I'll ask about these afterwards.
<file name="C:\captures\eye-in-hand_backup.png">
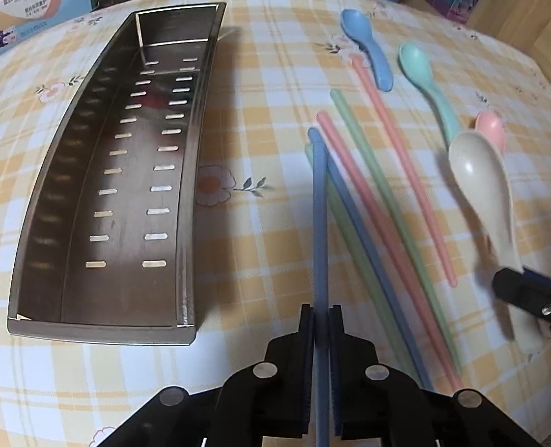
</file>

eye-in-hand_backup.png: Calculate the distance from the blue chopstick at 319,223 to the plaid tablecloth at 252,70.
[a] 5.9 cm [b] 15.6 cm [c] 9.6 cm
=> b
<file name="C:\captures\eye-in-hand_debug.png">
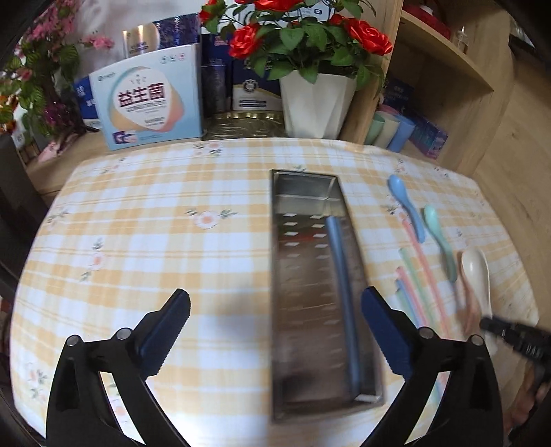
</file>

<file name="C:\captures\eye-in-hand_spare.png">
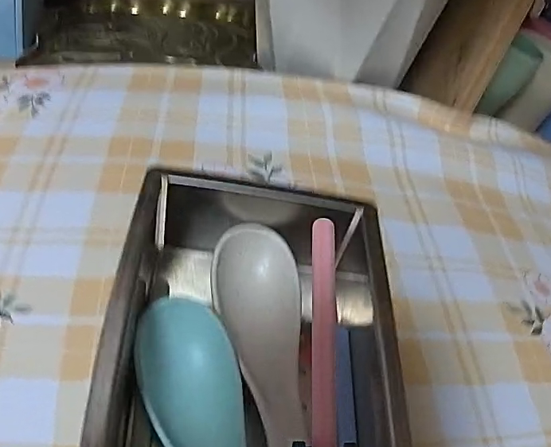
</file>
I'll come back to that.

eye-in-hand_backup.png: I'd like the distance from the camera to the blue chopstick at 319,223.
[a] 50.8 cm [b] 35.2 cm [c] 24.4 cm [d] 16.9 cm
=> d
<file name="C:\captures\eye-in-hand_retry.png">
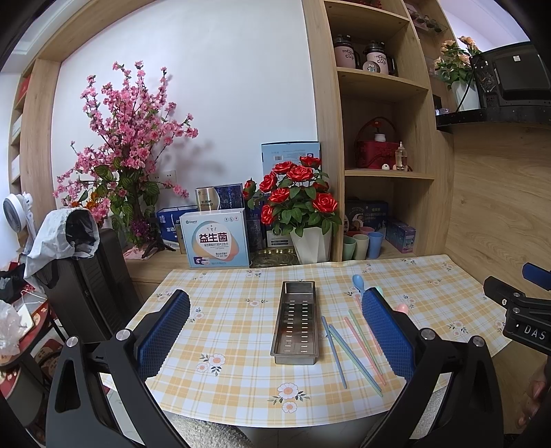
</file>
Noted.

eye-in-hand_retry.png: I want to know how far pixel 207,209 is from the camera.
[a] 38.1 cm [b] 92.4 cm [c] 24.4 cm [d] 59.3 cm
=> b
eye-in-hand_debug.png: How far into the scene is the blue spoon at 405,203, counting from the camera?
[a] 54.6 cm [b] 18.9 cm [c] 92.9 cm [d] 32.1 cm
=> d
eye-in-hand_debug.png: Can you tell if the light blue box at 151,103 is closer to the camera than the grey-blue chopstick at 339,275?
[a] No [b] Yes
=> a
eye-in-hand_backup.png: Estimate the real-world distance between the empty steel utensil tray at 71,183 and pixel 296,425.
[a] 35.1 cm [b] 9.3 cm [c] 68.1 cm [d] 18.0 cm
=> d
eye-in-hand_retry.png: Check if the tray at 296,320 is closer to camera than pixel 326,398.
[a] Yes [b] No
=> b
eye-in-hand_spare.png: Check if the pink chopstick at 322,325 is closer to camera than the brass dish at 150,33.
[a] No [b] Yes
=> b
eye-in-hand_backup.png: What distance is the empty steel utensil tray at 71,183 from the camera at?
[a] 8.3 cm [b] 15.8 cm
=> b
